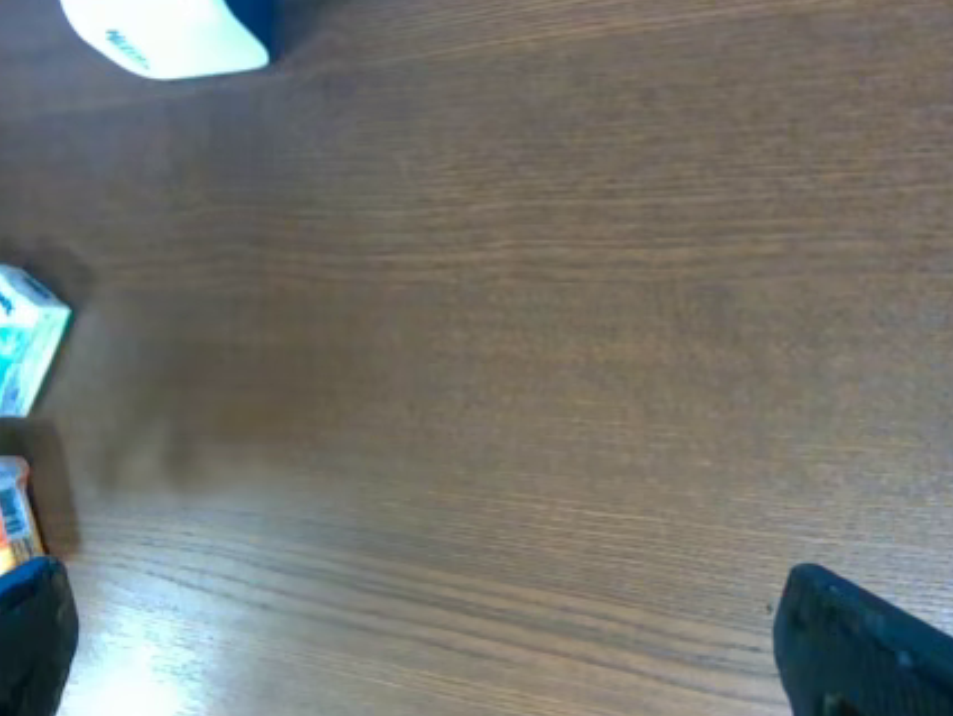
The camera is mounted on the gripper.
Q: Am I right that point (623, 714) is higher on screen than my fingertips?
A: no
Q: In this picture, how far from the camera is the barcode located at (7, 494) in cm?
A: around 41.7 cm
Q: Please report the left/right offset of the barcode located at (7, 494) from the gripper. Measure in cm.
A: left: 24.1 cm
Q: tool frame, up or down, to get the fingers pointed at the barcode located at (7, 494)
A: down
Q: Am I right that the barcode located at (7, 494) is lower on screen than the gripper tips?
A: no
